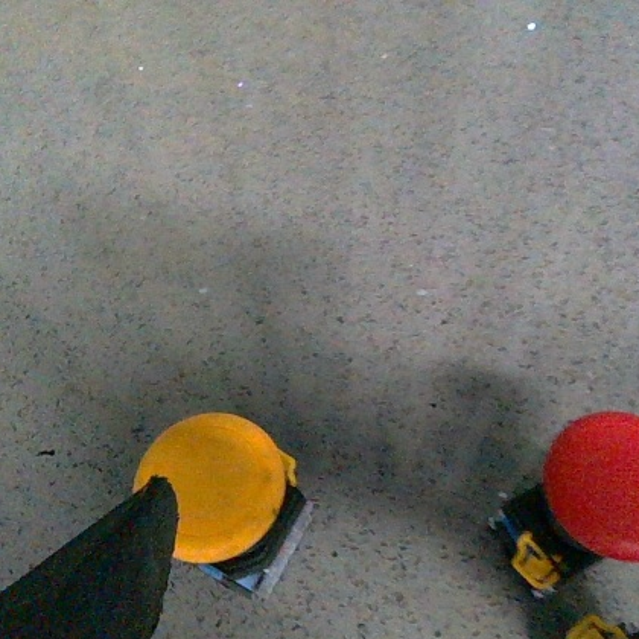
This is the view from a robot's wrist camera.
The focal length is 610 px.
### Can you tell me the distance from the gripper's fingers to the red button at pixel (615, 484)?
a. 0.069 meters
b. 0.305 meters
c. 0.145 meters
a

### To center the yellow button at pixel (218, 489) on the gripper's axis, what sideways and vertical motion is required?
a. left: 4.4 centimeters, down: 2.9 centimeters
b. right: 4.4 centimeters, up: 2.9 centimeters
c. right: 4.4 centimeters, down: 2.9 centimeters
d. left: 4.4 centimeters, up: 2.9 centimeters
a

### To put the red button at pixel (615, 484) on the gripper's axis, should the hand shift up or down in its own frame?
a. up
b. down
b

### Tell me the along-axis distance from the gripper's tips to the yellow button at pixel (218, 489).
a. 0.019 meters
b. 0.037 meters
b

